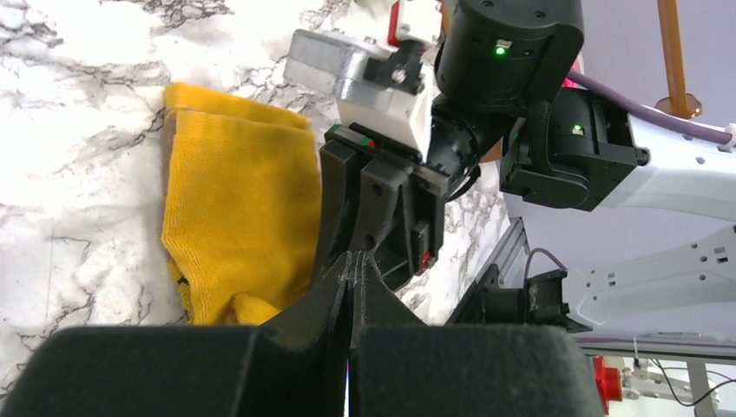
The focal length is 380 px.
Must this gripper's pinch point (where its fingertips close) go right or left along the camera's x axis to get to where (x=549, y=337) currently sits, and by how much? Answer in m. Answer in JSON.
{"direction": "right", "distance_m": 0.023}

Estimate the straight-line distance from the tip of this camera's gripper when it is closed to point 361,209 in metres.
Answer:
0.06

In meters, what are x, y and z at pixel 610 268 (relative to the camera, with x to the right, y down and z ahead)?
(0.288, 0.067, 0.449)

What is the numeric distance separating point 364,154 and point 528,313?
0.43 metres

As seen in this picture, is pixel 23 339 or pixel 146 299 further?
pixel 146 299

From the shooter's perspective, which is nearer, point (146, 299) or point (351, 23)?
point (146, 299)

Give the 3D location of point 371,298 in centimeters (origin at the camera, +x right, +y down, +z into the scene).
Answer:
(0.0, 2.1, 9.5)

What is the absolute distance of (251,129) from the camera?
254 mm

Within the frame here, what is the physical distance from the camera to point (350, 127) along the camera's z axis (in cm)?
21.7

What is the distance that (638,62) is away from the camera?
0.62 metres

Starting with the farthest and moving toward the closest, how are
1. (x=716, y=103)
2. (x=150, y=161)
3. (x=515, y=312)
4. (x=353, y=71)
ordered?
(x=716, y=103) > (x=515, y=312) > (x=150, y=161) > (x=353, y=71)

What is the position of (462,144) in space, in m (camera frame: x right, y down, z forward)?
(0.058, -0.044, 0.241)

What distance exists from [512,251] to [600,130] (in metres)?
0.55

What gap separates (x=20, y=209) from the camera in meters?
0.17

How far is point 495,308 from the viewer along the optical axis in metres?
0.56

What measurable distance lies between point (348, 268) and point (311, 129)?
22.9 cm

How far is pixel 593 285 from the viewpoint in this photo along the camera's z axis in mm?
459

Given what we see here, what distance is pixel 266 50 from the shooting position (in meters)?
0.30

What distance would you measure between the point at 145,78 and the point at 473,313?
1.624 ft

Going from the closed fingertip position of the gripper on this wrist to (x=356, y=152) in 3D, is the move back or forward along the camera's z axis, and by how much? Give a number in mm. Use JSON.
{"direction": "forward", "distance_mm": 59}

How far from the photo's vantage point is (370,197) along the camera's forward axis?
20.2cm

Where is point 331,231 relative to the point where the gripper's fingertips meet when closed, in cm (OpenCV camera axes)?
(-1.7, -0.8, 7.6)

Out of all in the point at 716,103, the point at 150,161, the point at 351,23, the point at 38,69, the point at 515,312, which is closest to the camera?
the point at 38,69

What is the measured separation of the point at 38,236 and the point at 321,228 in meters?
0.14

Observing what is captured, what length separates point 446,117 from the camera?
24.6cm

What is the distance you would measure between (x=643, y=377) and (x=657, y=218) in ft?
2.89

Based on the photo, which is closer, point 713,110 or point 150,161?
point 150,161
